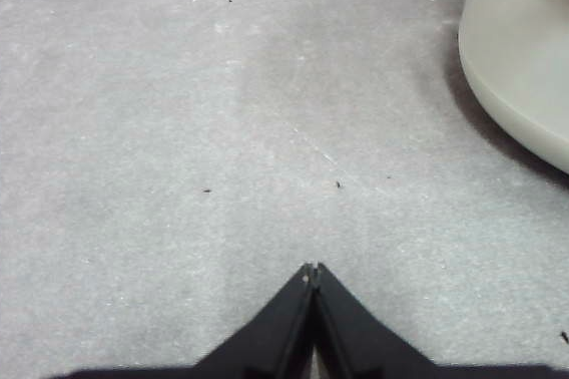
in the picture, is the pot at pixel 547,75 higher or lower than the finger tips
The pot at pixel 547,75 is higher in the picture.
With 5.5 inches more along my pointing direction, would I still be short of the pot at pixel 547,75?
no
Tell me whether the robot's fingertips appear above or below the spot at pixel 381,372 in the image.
The robot's fingertips appear above the spot at pixel 381,372 in the image.
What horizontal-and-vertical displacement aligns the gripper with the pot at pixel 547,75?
Approximately 4.1 inches to the right and 1.8 inches up.
